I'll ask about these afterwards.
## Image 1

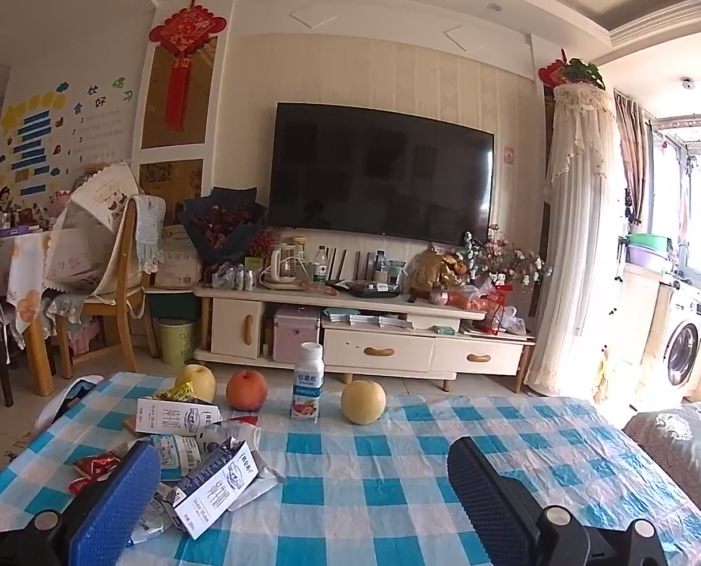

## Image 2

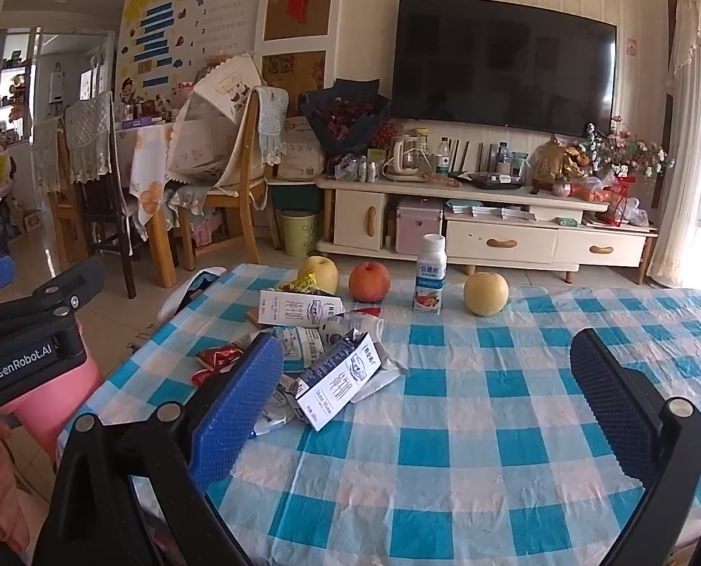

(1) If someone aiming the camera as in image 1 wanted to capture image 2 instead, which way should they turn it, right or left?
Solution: Left.
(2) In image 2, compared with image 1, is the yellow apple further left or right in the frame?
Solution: Right.
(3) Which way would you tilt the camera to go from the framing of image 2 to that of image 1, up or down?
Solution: Up.
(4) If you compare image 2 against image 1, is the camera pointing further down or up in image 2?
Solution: Down.
